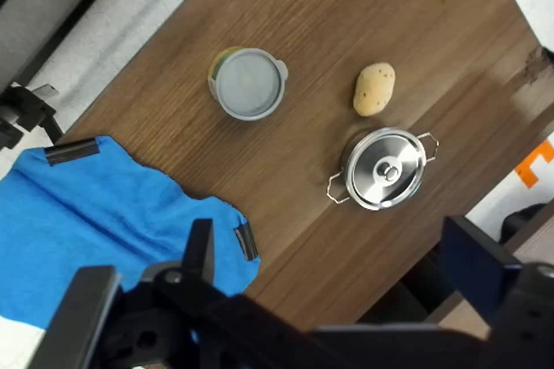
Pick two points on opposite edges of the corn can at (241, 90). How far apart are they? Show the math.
Real span ≈ 6.7 cm
Edges: (229, 115), (262, 50)
Span in the image = √((262 − 229)² + (115 − 50)²) = 73 px
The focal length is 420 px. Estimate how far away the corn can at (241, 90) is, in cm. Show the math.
Distance = focal length × real span ÷ span in the image = 420 × 6.7 ÷ 73 = 38.5 cm
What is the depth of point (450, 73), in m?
0.49
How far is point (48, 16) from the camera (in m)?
0.33
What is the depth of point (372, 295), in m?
0.58
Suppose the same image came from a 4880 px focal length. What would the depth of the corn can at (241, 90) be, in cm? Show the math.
Distance = focal length × real span ÷ span in the image = 4880 × 6.7 ÷ 73 = 447.9 cm
